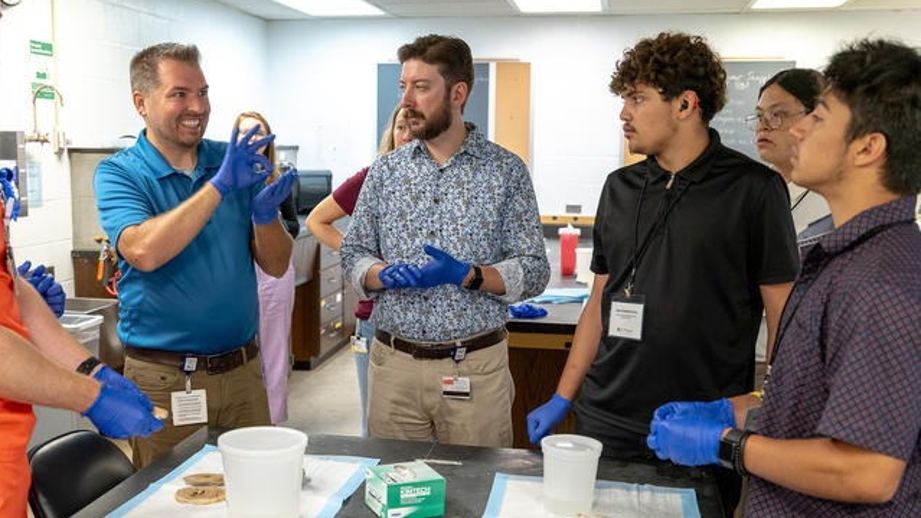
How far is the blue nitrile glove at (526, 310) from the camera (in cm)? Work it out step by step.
Opposite edges: (509, 311), (547, 311)
True size ≈ 14.9 cm
Size in pixels = 547 - 509 = 38 px
Focal length ≈ 860 px
Depth = focal length * true size / size in pixels = 860 * 14.9 / 38 = 337.2 cm
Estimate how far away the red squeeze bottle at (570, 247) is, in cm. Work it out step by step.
Opposite edges: (569, 224), (569, 277)
True size ≈ 28.4 cm
Size in pixels = 277 - 224 = 53 px
Depth = focal length * true size / size in pixels = 860 * 28.4 / 53 = 460.8 cm
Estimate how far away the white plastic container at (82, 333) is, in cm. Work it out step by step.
Opposite edges: (93, 314), (94, 356)
True size ≈ 18.1 cm
Size in pixels = sqrt((94 - 93)^2 + (356 - 314)^2) = 42 px
Depth = focal length * true size / size in pixels = 860 * 18.1 / 42 = 370.6 cm
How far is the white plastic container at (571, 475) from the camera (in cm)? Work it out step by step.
Opposite edges: (571, 434), (571, 516)
True size ≈ 14.5 cm
Size in pixels = 516 - 434 = 82 px
Depth = focal length * true size / size in pixels = 860 * 14.5 / 82 = 152.1 cm
